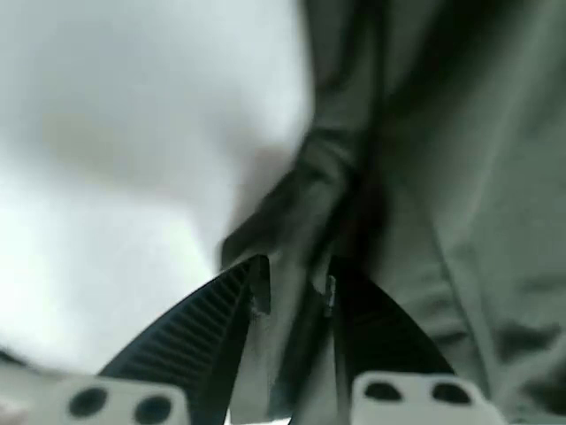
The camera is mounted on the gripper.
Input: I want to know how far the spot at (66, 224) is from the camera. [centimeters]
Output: It's 14 cm away.
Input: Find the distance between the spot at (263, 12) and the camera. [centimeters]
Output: 11 cm, roughly.
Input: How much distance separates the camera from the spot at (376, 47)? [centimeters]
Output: Estimated at 11 cm.
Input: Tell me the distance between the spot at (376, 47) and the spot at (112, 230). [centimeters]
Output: I get 11 cm.
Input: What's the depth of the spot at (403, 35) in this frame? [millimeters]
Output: Somewhere near 110 mm.
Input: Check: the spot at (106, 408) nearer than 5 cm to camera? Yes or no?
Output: No
